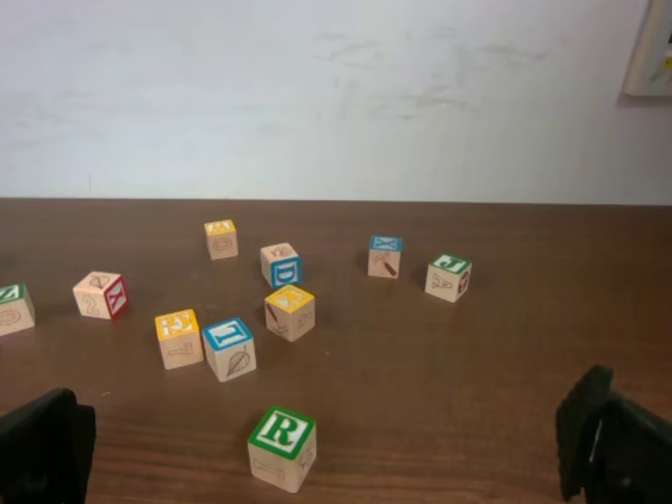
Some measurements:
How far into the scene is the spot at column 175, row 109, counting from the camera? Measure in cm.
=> Around 57.4 centimeters.
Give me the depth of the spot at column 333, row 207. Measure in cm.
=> Around 61.2 centimeters.
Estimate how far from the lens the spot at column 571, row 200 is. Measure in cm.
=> Around 63.4 centimeters.
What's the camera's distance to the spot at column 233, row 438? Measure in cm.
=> Around 28.8 centimeters.
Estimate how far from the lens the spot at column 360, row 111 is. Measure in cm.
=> Around 57.6 centimeters.
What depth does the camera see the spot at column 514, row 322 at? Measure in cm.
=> Around 40.1 centimeters.
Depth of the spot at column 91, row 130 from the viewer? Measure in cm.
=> Around 58.7 centimeters.
